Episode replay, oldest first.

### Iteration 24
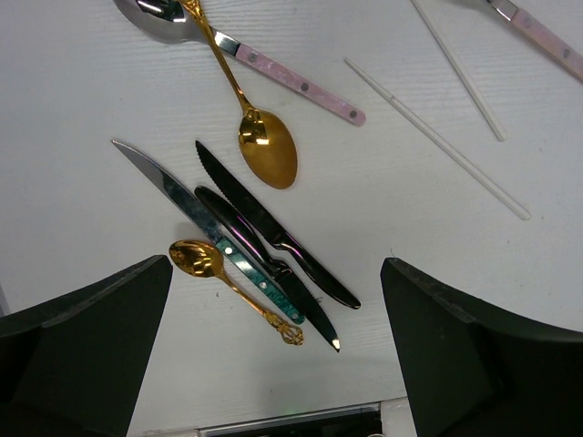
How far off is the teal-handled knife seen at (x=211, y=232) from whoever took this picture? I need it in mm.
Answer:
315 mm
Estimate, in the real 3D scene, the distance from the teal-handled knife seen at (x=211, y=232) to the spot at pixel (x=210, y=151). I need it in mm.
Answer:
70 mm

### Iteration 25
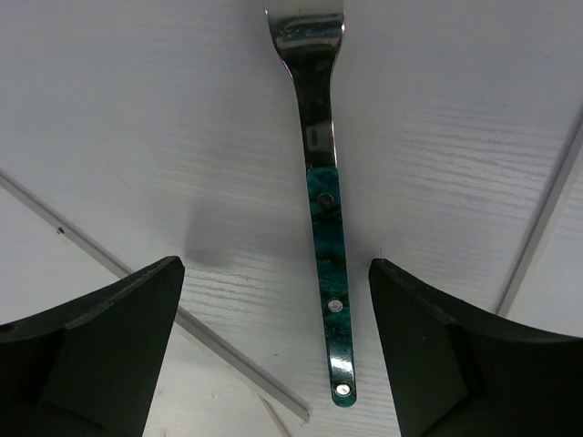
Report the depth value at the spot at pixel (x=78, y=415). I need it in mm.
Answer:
78 mm
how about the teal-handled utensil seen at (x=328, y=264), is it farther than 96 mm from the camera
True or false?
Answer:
true
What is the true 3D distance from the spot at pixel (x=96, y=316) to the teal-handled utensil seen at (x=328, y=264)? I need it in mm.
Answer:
86 mm
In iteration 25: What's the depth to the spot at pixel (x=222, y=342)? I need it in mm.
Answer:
168 mm

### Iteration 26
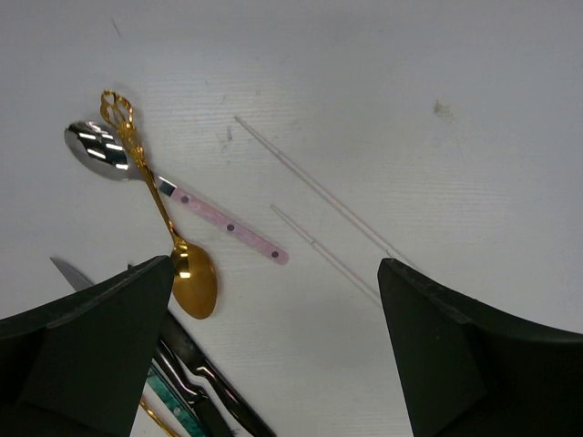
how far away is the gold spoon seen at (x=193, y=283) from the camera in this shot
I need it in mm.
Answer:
299 mm

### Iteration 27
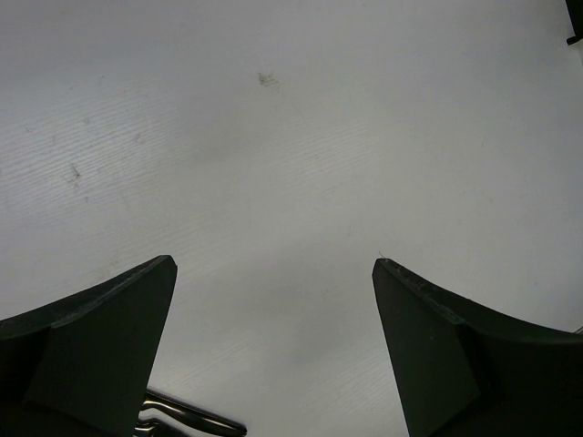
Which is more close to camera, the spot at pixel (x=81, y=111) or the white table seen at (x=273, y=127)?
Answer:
the spot at pixel (x=81, y=111)
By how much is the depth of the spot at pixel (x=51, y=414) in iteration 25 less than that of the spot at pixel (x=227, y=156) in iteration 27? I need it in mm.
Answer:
267 mm
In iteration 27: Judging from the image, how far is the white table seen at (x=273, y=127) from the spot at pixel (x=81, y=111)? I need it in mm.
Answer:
170 mm

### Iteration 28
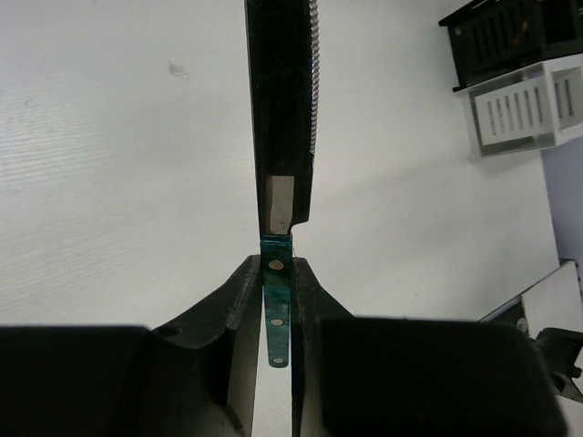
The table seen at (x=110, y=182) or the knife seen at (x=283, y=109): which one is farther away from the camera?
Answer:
the table
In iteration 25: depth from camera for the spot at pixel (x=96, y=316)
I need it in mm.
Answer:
84 mm
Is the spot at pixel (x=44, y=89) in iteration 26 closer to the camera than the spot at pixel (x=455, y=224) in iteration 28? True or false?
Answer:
true
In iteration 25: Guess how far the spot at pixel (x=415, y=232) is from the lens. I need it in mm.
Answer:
144 mm
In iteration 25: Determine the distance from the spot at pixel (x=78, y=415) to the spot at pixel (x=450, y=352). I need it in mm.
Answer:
83 mm
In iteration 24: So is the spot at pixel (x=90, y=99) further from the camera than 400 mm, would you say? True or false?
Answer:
false
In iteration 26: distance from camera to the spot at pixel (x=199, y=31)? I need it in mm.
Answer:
305 mm
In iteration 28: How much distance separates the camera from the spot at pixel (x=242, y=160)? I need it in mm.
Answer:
391 mm
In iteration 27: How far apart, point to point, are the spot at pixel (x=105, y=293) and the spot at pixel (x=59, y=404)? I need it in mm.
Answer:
31 mm
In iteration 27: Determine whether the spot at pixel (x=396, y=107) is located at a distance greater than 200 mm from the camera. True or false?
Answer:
true
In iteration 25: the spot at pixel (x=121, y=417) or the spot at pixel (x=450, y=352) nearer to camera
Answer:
the spot at pixel (x=450, y=352)
